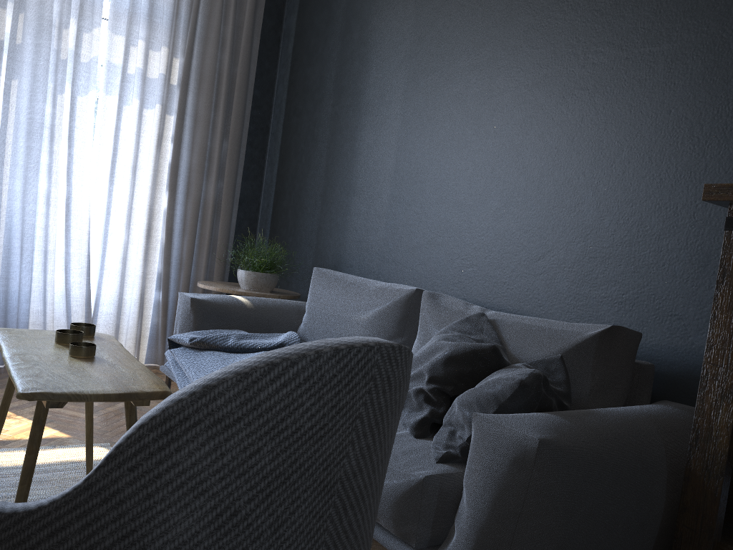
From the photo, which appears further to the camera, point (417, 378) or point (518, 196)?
point (518, 196)

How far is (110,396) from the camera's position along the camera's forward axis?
52.3 inches

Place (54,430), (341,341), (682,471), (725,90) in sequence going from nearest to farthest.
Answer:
(341,341) → (682,471) → (725,90) → (54,430)

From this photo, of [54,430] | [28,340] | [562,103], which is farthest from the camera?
[54,430]

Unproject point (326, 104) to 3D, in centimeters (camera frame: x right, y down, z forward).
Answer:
(-25, -111, 390)

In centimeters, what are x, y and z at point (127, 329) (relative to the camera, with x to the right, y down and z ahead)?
(-149, 27, 396)

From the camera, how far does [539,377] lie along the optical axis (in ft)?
5.17

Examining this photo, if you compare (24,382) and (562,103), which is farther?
(562,103)

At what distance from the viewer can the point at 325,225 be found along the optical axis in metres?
3.79

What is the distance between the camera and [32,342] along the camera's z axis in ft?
5.62

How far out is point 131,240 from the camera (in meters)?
3.88

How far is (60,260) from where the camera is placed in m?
3.70

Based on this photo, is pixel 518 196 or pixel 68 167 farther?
pixel 68 167

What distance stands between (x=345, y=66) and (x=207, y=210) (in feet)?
4.18

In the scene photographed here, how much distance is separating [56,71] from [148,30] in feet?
1.97

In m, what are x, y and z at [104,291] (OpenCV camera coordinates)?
(-1.58, 0.04, 3.83)

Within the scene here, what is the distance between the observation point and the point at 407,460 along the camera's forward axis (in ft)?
5.33

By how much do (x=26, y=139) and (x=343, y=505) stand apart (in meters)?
3.50

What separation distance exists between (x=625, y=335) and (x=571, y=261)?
1.66ft

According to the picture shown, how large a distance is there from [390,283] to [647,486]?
149 cm

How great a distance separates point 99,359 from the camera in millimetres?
1626

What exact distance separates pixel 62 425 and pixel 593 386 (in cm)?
216

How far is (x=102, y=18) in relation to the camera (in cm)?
370
